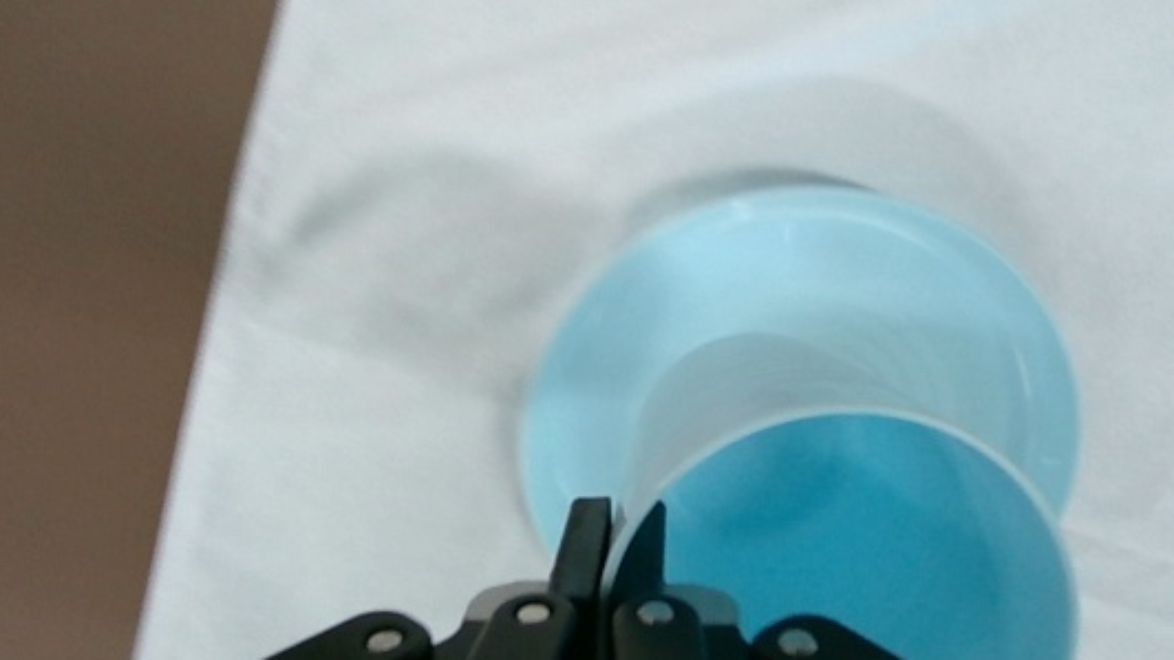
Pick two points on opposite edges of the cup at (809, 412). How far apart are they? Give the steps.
Actual size ≈ 18.5 cm
Endpoints: (560, 328), (1064, 499)
Size in the image = √((1064 - 560)² + (499 - 328)²) = 532 px
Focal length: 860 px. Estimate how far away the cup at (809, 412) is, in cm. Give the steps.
Distance = focal length · actual size / size in the image = 860 · 18.5 / 532 = 29.9 cm
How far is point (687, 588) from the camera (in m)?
0.13
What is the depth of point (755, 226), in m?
0.27
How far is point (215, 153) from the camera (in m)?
0.27
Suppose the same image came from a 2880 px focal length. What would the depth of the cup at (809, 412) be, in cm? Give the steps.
Distance = focal length · actual size / size in the image = 2880 · 18.5 / 532 = 100.2 cm
